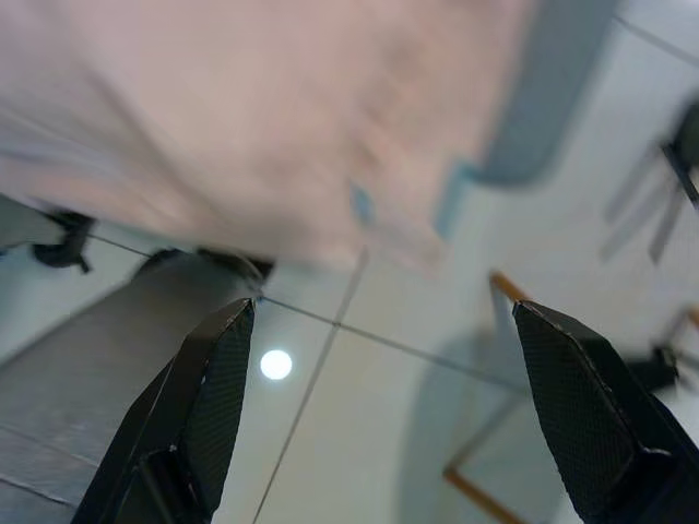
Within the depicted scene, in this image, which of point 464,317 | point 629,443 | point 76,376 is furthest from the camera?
point 464,317

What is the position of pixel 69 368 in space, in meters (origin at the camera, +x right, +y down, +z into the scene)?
(-0.086, 0.033, 0.134)

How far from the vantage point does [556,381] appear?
8.9 cm

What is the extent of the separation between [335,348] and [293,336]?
0.214 ft

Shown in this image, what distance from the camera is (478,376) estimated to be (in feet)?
2.232

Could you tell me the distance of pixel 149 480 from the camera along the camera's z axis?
6.4cm

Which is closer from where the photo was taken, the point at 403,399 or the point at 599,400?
the point at 599,400

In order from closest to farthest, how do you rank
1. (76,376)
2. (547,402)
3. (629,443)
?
1. (629,443)
2. (547,402)
3. (76,376)

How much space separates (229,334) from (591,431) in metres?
0.069

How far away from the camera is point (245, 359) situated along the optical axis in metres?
0.103

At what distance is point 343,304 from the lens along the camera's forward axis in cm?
64.4

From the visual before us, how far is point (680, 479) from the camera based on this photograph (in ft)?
0.217

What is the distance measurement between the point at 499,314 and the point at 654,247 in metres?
0.265

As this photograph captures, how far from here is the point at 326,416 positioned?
668 millimetres

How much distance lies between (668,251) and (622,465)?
765mm

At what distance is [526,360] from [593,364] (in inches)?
1.06

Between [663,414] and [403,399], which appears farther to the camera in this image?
[403,399]

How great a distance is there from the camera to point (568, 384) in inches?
3.32

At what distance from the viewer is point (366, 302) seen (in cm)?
64.8

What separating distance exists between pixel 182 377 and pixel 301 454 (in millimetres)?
660

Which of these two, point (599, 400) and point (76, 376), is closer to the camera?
point (599, 400)

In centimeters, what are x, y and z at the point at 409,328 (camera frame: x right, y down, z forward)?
(8.6, 10.3, 66.0)

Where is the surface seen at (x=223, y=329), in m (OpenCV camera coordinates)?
(-0.025, 0.014, 0.088)
